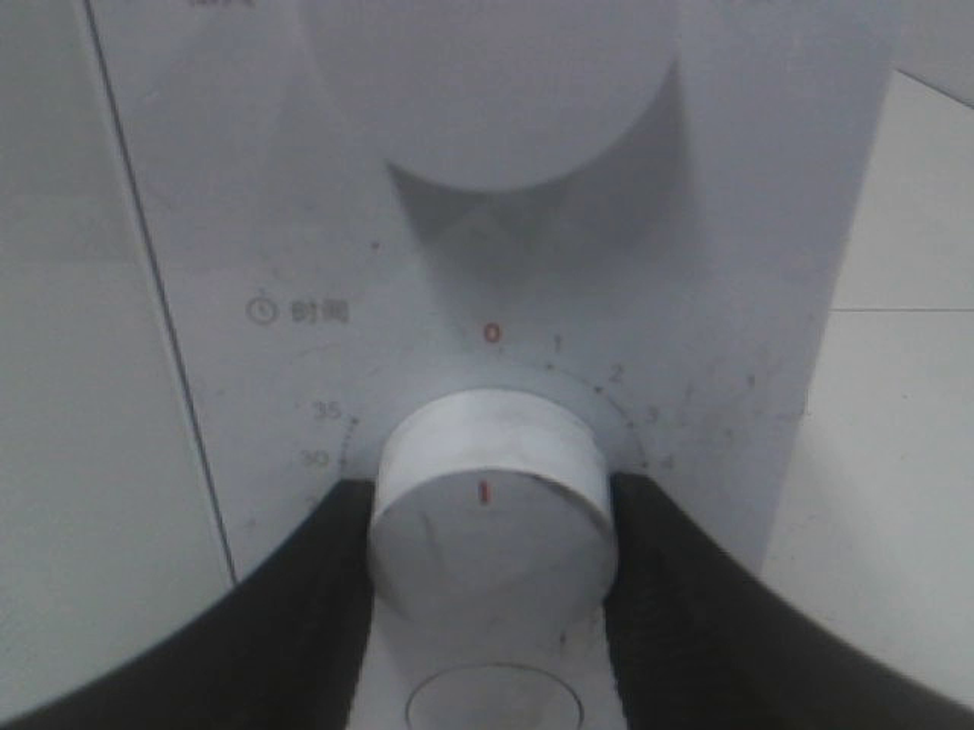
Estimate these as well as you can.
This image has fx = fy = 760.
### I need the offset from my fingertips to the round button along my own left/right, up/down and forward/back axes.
2 mm right / 52 mm down / 15 mm forward

